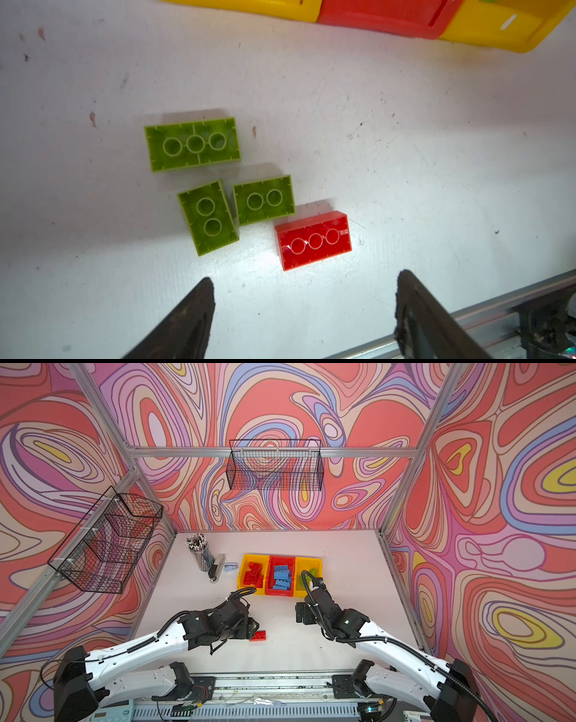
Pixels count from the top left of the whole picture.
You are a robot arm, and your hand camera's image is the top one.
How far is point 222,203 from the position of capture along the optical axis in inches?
6.33

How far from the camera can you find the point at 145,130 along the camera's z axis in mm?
144

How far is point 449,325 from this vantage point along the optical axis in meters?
0.06

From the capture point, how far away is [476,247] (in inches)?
9.59

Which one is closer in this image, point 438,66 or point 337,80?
point 337,80

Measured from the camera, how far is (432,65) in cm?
22.4

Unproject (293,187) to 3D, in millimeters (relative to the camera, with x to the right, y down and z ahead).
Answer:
(4, 11, 192)

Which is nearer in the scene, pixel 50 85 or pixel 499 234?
pixel 50 85

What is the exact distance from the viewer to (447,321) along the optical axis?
0.06 metres

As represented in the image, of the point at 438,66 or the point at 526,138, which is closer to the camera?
the point at 438,66

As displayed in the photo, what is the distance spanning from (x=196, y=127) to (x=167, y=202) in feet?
0.21

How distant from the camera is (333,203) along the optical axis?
0.660 feet

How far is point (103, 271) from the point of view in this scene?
159mm

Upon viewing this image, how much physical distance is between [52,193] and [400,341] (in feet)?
0.79

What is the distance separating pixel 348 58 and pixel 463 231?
22.8cm

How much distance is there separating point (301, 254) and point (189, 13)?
213 mm

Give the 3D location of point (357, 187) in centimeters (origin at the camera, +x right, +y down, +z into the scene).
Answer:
(6.9, 1.1, 20.6)

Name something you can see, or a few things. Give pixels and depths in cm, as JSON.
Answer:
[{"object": "tabletop", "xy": [436, 155], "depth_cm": 22.8}]
